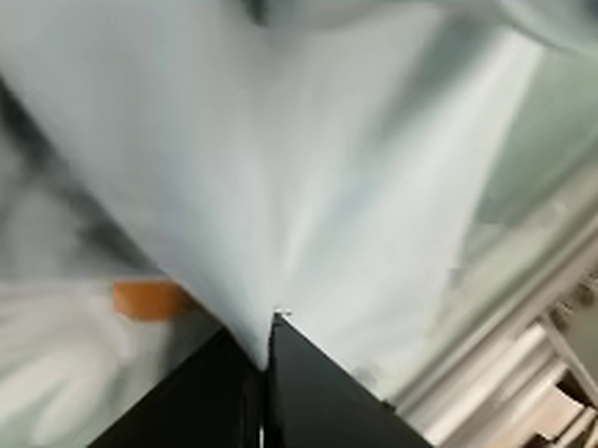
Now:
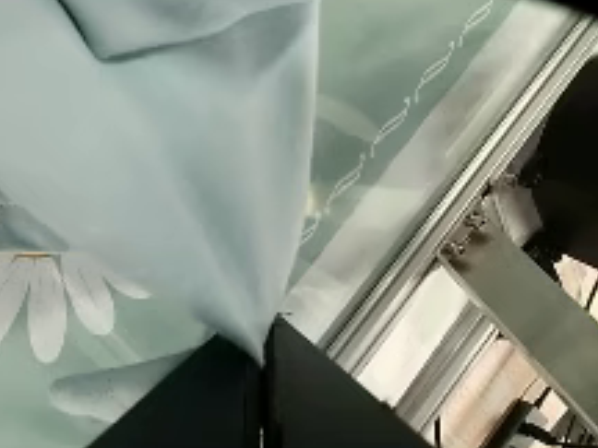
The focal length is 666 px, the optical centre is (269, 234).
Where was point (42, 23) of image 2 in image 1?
[228, 42]
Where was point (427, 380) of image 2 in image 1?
[473, 427]
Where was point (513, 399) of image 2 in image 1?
[532, 435]
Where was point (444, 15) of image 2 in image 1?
out of view
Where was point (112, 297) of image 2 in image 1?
hidden
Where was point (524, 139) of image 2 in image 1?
out of view
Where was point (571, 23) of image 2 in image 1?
out of view
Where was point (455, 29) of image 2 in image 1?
out of view
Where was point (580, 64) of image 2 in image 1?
out of view
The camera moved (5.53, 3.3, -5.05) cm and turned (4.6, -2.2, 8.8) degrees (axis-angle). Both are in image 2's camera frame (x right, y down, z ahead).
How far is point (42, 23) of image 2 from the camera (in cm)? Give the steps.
In image 1: (228, 42)
Lens distortion: small
Without the rotation = (228, 42) rotated by (-4.6, 2.2, -8.8) degrees = (230, 105)
Shift in x = 230 - 42 = 188 px
Pixels from centre = 230 - 269 = -39 px
Depth = (focal length * move right - pixels from centre * move ahead) / shift = (666 * 5.53 - (-39) * (-5.05)) / 188 = (3682.98 - 196.95) / 188 = 3486.03 / 188 = 18.5 cm
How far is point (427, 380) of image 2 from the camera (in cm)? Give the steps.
In image 1: (473, 427)
Lens distortion: small
Without the rotation = (473, 427) rotated by (-4.6, 2.2, -8.8) degrees = (539, 452)
Shift in x = 539 - 427 = 112 px
Pixels from centre = 539 - 269 = 270 px
Depth = (focal length * move right - pixels from centre * move ahead) / shift = (666 * 5.53 - 270 * (-5.05)) / 112 = (3682.98 - (-1363.5)) / 112 = 5046.48 / 112 = 45.1 cm
